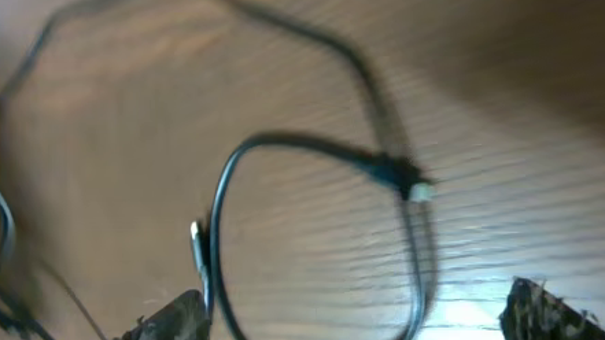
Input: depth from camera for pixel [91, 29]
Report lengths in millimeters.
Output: ~292 millimeters
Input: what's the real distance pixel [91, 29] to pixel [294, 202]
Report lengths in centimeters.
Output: ~18.2 centimeters
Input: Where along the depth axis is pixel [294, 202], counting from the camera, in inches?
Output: ~8.6 inches
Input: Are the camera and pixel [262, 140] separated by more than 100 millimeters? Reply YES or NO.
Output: YES
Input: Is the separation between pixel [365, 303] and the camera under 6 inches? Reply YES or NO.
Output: NO
